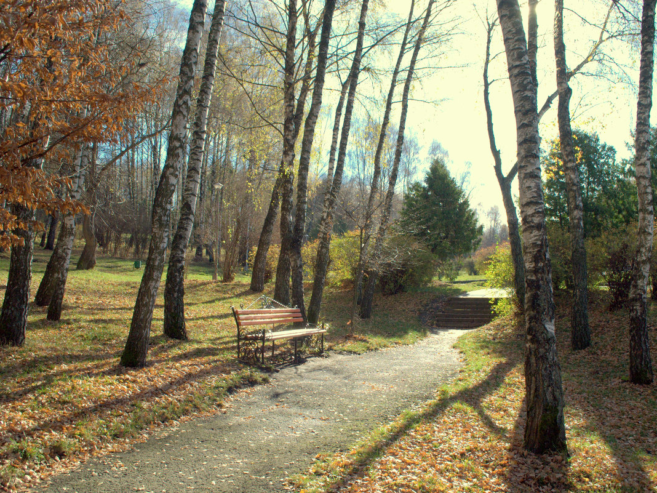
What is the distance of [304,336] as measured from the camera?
9.75 m

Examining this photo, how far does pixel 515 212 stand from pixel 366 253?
198 inches

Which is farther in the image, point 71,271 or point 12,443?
point 71,271

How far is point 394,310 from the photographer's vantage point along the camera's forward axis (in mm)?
17000

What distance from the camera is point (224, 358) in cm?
752

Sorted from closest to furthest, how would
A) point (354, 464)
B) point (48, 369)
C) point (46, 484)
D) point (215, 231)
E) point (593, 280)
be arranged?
point (46, 484), point (354, 464), point (48, 369), point (593, 280), point (215, 231)

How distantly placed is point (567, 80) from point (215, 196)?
63.3 feet

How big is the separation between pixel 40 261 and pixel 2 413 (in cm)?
1937

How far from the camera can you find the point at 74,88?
4.21m

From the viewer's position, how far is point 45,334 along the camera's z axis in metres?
7.21

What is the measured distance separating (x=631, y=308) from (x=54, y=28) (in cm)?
921

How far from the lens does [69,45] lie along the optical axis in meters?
4.37

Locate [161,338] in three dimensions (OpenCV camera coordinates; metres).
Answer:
(-3.35, 1.85, 7.95)

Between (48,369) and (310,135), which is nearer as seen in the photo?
(48,369)

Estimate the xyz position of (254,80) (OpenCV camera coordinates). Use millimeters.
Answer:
(-2567, -5787, 13804)

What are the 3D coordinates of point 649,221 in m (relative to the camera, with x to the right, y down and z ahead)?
(5.75, -0.44, 6.96)

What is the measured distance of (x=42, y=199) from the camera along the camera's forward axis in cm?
344

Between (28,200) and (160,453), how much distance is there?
9.05 ft

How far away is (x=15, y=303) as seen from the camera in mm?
6171

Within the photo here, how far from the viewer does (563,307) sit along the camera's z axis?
41.5 feet

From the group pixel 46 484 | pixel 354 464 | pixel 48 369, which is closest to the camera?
pixel 46 484

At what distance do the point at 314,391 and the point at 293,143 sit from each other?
20.8 feet

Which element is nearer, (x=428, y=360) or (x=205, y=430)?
(x=205, y=430)
